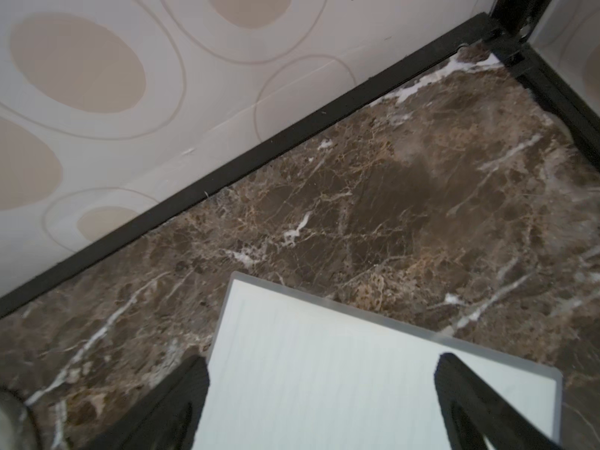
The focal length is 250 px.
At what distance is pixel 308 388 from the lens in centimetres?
16.6

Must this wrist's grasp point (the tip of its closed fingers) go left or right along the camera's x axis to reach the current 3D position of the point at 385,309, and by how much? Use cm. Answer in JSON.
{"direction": "right", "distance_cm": 5.0}

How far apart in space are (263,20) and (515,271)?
22.1cm

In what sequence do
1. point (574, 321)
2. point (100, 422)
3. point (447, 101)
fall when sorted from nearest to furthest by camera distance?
point (574, 321), point (447, 101), point (100, 422)

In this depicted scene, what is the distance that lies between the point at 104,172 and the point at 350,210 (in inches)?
8.05

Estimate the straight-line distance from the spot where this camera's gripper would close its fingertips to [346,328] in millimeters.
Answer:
75

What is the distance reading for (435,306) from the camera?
0.517 feet

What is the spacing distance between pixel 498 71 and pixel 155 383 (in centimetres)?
34.5

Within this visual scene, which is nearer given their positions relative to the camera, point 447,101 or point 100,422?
point 447,101

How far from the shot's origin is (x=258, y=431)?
0.555ft

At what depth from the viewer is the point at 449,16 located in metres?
0.202

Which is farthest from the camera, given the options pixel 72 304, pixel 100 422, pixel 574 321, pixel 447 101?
pixel 72 304

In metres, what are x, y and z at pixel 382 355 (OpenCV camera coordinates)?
(0.053, 0.077, 0.155)

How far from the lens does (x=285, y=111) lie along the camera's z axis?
22.8 centimetres

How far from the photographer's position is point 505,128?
0.168 meters

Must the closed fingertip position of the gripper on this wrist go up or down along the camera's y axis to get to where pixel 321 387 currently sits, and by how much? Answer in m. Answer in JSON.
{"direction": "down", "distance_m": 0.049}

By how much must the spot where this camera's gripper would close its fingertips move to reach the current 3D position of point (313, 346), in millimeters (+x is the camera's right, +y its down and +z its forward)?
(1, 26, 74)

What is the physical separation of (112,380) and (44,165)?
0.161 m

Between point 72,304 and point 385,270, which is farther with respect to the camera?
point 72,304

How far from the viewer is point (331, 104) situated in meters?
0.225

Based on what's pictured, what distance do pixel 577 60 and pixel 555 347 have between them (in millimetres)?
224

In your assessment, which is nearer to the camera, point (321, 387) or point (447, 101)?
point (321, 387)

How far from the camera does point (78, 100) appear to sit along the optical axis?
171 millimetres

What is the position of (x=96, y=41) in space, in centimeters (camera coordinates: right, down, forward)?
(-11.2, -9.5, 14.9)

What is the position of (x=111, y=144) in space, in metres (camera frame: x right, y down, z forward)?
(-0.142, -0.057, 0.203)

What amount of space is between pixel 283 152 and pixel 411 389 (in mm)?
191

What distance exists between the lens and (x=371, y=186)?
0.188m
